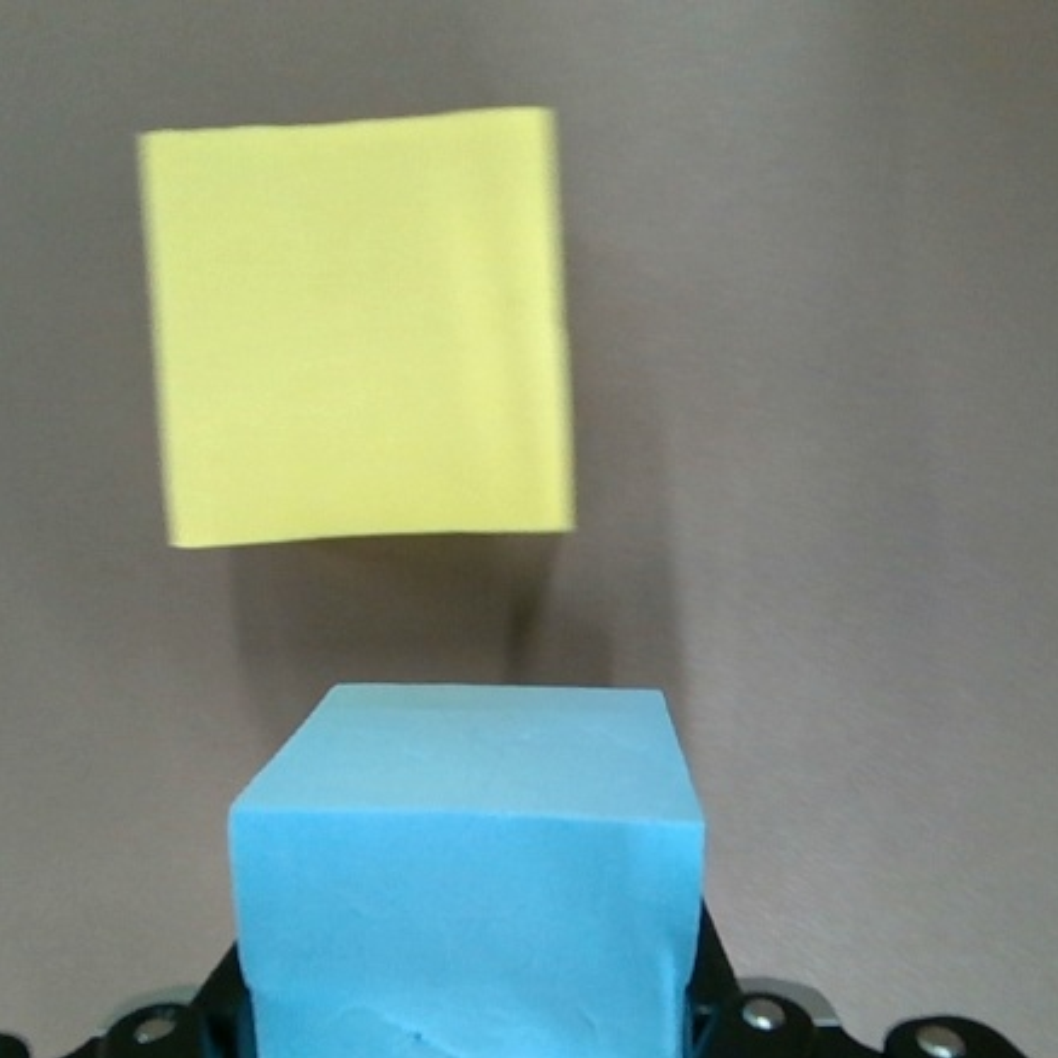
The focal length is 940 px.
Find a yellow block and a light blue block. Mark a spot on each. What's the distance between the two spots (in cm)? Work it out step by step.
Yellow block: at (359, 320), depth ≈ 13.8 cm
Light blue block: at (468, 860), depth ≈ 12.0 cm
Gap across the image ≈ 7.6 cm
Depth gap = 13.8 − 12.0 = 1.8 cm
Total distance = √(gap across the image² + depth gap²) = √(7.6² + 1.8²) = 7.8 cm
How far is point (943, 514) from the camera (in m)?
0.20
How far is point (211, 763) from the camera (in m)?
0.20
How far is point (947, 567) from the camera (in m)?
0.20
